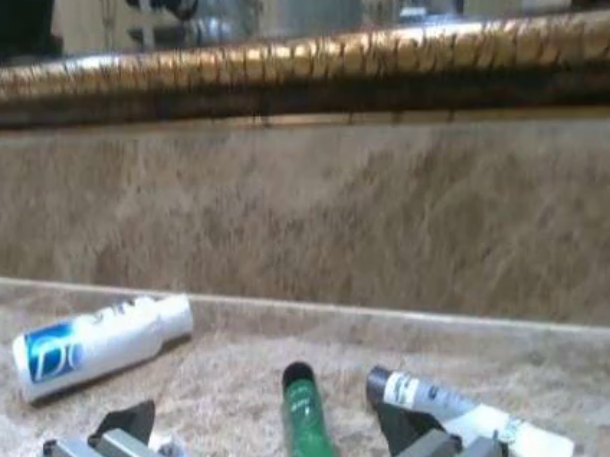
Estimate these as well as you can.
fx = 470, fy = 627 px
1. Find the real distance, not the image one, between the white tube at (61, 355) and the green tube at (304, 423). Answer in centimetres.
18.9
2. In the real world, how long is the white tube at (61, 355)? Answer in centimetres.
13.6
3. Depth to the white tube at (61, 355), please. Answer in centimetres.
35.2
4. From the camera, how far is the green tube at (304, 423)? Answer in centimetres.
27.8
